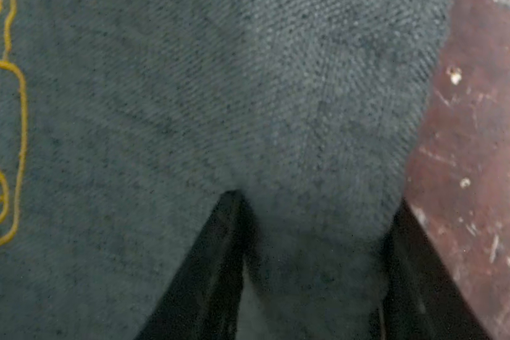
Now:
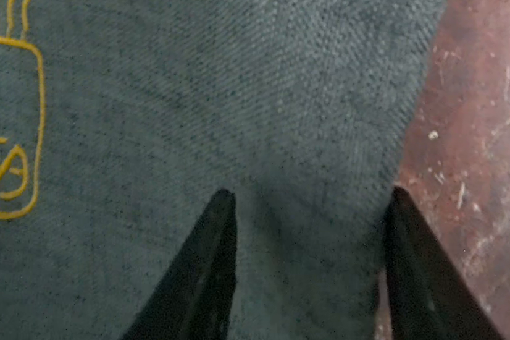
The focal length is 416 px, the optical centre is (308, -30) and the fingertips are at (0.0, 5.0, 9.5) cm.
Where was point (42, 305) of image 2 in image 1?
[22, 339]
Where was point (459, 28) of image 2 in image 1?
[494, 68]
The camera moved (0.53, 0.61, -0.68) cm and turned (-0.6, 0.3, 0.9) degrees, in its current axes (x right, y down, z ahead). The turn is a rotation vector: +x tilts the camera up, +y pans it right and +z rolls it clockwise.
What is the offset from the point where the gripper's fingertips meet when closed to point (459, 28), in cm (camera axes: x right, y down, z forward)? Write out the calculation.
In image 1: (494, 68)
Lens distortion: small
Without the rotation = (494, 68) rotated by (0.6, -0.3, -0.9) degrees = (492, 60)
Parallax in x = 492 - 459 = 33 px
Pixels from centre = 492 - 308 = 184 px
Depth = (focal length × move right - pixels from centre × move ahead) / parallax = (416 × 0.53 - 184 × (-0.68)) / 33 = (220.48 - (-125.12)) / 33 = 345.6 / 33 = 10.5 cm
Right of the camera = (x - centre x) × depth / focal length = (459 - 308) × 10.5 / 416 = 3.8 cm
Down from the camera = (y - centre y) × depth / focal length = (28 - (-30)) × 10.5 / 416 = 1.5 cm
Offset = (right, down, depth) - fingertips = (3.8, 1.5, 10.5) - (0.0, 5.0, 9.5) = (3.8, -3.5, 1.0) cm
Is that point where the fingertips would close? no
